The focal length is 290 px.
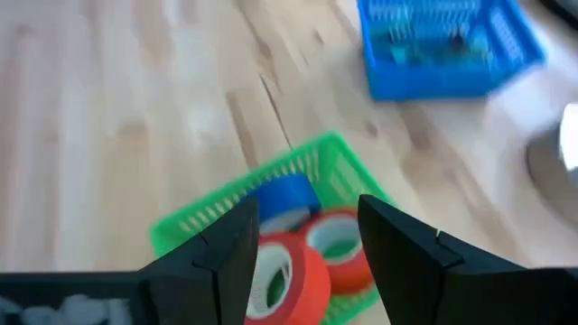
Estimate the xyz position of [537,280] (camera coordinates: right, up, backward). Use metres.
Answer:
(0.036, -0.017, -0.043)

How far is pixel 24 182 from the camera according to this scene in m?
0.283

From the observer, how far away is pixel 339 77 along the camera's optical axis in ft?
1.066

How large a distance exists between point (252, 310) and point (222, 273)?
0.131 metres

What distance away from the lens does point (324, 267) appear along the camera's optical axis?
0.181 meters

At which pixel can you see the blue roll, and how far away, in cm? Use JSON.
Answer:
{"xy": [284, 197], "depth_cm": 20.2}

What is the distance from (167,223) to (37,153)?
8.00 inches

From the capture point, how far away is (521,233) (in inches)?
9.35

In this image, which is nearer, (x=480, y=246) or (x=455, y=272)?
(x=455, y=272)

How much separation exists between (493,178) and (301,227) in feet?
0.591

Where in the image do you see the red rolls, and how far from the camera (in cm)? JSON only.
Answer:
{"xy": [280, 271], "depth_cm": 19.3}

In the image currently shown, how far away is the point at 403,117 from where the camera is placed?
29.5cm

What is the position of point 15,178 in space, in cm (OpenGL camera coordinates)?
(-26.6, -1.7, -28.6)

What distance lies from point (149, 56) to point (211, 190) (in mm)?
203

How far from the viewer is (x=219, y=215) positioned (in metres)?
0.224

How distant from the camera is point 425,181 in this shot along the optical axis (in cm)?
26.3

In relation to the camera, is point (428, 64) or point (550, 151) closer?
point (550, 151)

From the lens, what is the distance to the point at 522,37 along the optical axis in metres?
0.270

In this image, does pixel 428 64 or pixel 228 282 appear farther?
pixel 428 64
